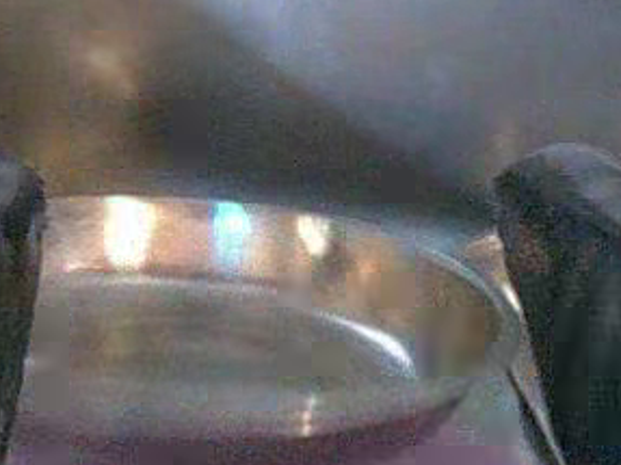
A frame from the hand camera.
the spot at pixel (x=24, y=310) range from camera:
9.0 centimeters
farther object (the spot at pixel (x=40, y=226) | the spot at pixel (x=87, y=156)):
the spot at pixel (x=87, y=156)
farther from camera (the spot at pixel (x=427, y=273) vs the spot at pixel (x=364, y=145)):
the spot at pixel (x=364, y=145)
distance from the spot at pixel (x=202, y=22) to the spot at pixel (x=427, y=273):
13.8 centimeters
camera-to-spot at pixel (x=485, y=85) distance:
34.0 centimeters
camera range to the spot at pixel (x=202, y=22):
34.7 centimeters
